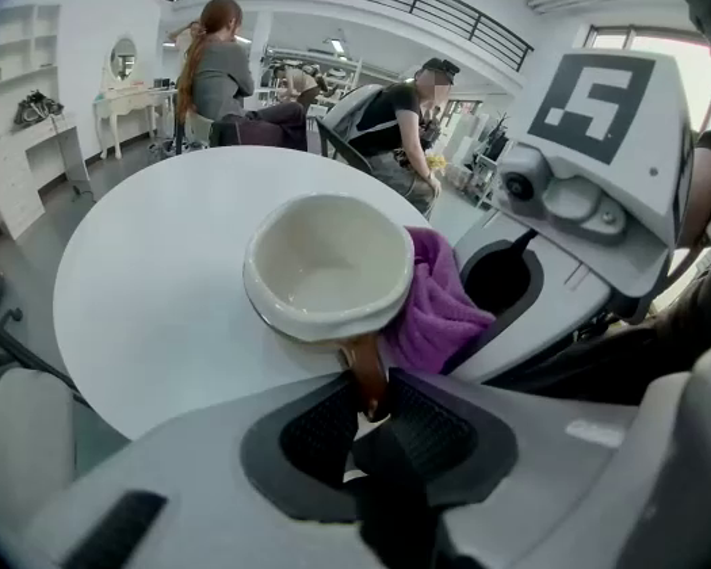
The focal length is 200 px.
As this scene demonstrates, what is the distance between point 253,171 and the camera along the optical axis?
28.3cm

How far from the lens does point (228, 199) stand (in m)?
0.23

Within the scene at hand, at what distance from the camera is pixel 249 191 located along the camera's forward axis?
24.9cm

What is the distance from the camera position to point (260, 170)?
289mm

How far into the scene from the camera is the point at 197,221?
0.19 metres

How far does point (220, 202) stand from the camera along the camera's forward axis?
0.22 metres

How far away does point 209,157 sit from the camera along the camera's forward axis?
0.28 meters
